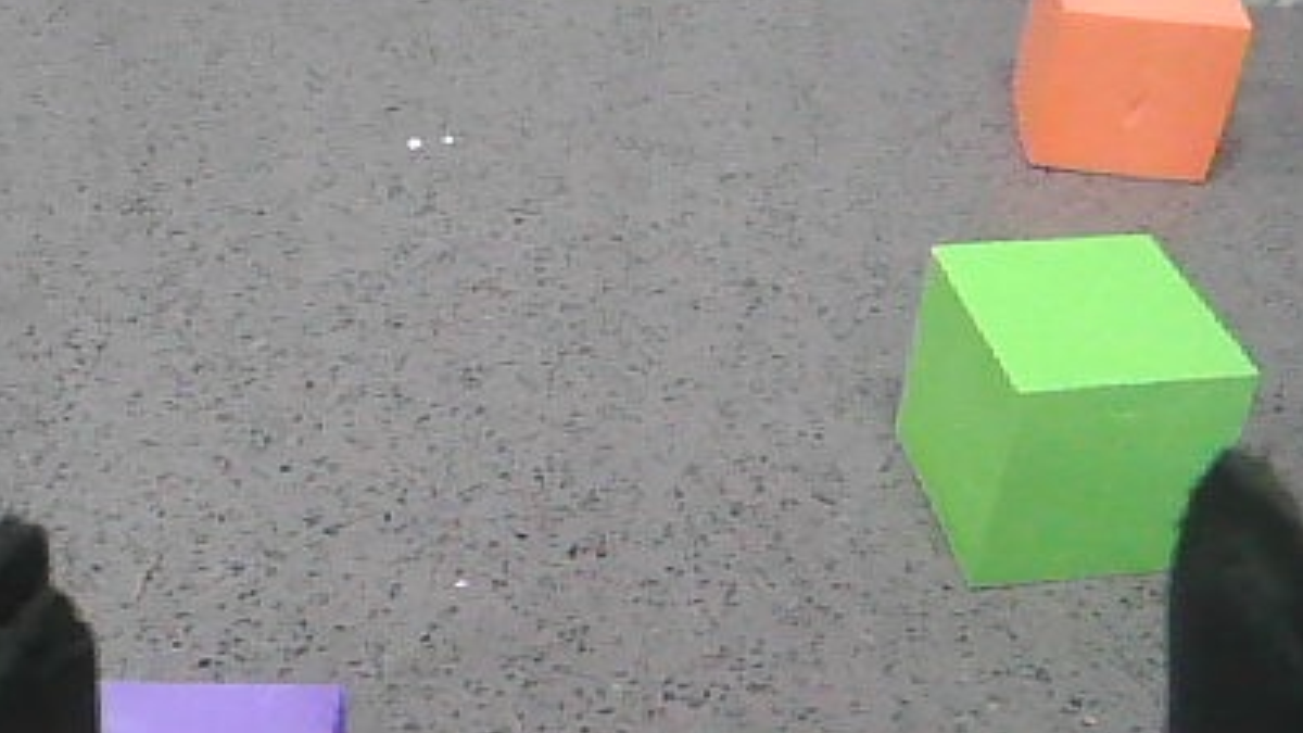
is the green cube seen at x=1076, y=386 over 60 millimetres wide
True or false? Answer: True
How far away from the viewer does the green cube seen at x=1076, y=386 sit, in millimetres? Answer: Around 359 millimetres
